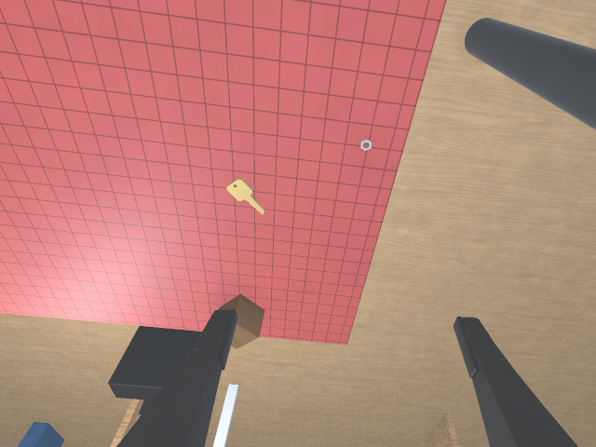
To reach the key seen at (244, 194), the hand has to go left.
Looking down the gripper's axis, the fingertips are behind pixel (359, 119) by 213 mm.
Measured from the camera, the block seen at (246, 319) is 440 mm away.
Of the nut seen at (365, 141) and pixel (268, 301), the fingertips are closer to the nut seen at (365, 141).
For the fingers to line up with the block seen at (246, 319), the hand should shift 117 mm left.
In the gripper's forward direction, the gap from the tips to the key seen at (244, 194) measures 207 mm.
